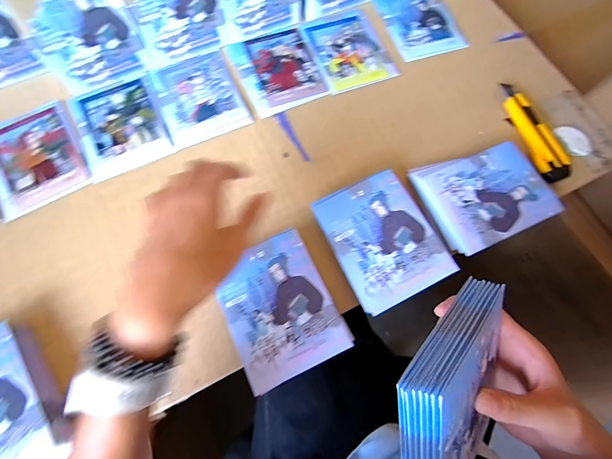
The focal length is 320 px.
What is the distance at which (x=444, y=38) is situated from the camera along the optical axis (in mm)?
485

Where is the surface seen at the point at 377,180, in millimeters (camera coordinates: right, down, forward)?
(87, -60, 387)

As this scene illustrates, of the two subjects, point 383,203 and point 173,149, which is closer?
point 383,203

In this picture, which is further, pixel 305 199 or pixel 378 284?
pixel 305 199

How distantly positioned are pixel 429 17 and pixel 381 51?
0.354ft

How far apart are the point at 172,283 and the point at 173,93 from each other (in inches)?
13.55

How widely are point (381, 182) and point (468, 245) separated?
0.123m

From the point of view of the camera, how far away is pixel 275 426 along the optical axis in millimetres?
464

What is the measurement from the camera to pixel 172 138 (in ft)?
1.402

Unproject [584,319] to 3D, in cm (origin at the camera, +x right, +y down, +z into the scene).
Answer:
(50.1, 16.1, 57.0)

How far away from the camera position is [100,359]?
19.3 centimetres

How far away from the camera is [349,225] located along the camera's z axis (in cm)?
37.2

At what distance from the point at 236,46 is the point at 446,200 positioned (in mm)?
378

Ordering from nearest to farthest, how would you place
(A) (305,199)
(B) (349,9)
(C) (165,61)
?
(A) (305,199) → (C) (165,61) → (B) (349,9)

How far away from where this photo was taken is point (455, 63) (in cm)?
48.1

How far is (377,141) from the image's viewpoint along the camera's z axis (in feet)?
1.443

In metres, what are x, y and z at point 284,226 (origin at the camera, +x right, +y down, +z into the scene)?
(-0.027, -0.003, 0.400)

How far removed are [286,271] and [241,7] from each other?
0.368 metres

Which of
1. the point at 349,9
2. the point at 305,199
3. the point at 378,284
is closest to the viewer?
the point at 378,284

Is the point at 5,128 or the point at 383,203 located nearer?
the point at 383,203

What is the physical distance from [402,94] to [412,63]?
0.053 meters

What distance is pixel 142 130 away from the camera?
1.404ft

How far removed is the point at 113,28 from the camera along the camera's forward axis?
38.9 centimetres
